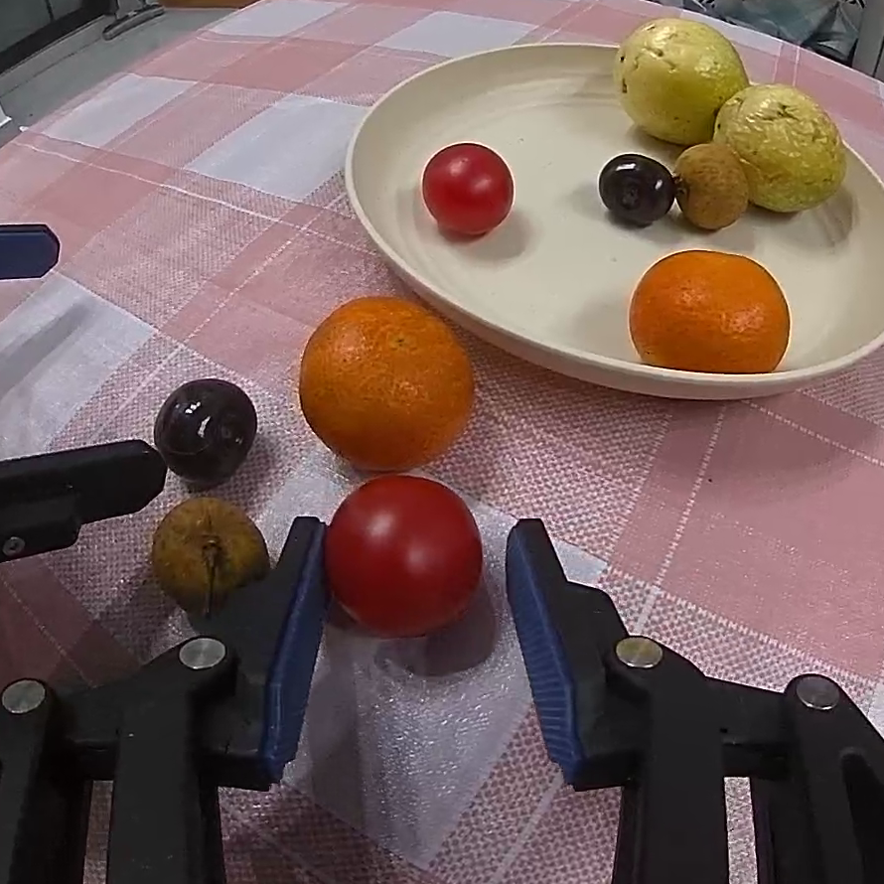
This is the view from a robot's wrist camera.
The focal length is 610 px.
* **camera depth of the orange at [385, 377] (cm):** 12.5
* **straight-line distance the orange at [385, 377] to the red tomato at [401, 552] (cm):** 3.7
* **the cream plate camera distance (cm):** 17.6
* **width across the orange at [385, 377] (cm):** 3.9
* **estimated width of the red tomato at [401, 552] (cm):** 3.0
